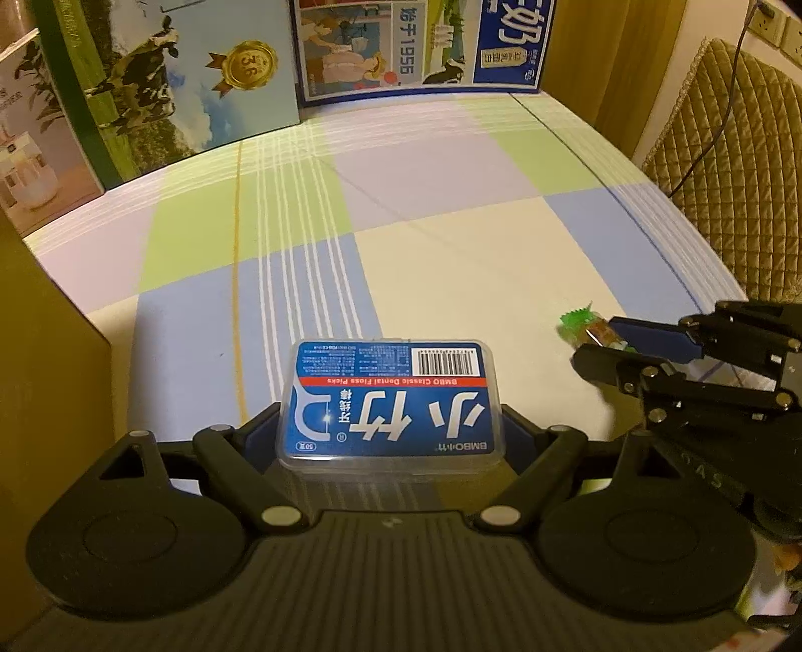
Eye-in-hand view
(1) Let me know the length of the blue label at [363, 399].
Solution: 7.4 cm
(2) How far is the green packet at [580, 327] located from the blue label at [363, 399]?
Solution: 11.9 cm
